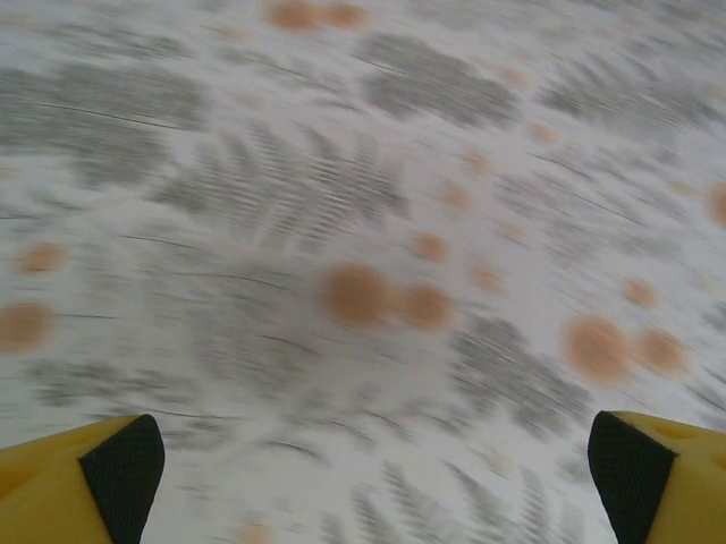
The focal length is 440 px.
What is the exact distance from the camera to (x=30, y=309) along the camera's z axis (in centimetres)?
23.0

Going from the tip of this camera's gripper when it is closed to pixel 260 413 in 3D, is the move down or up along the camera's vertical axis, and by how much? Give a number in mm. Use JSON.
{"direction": "down", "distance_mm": 37}

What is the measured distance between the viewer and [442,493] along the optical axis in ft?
0.72

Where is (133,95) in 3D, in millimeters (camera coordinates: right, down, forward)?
(-157, -119, 295)

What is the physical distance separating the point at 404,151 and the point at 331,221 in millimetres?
76

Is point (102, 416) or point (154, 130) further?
point (154, 130)

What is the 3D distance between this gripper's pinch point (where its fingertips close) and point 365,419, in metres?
0.14

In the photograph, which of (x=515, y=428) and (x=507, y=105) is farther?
(x=507, y=105)

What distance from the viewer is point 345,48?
33.8 cm

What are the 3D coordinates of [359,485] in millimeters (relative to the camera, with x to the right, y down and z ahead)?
(-4, 105, 217)

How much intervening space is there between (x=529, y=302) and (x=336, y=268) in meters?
0.12

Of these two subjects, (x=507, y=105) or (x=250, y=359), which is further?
(x=507, y=105)

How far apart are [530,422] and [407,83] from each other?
0.25 m

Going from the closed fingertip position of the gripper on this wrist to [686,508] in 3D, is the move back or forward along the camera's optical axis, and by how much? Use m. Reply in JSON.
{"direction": "back", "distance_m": 0.027}

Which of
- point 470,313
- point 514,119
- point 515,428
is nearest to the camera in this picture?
point 515,428

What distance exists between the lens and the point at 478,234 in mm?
285

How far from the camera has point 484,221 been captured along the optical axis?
11.38 inches

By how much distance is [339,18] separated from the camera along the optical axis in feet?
1.15

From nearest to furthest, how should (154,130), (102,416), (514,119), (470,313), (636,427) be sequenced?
(636,427) → (102,416) → (470,313) → (154,130) → (514,119)

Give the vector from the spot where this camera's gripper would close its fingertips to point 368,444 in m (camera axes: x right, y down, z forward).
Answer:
(-0.001, 0.053, 0.131)

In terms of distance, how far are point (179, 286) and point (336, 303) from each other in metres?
0.09

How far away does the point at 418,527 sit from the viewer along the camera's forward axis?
8.35 inches

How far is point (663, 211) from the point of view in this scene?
31.2 cm

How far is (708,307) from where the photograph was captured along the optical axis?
0.932 feet

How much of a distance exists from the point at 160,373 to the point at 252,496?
0.08 meters

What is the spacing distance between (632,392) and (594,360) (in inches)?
1.05

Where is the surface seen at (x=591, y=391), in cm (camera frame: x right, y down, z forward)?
(12.9, 6.8, 25.1)
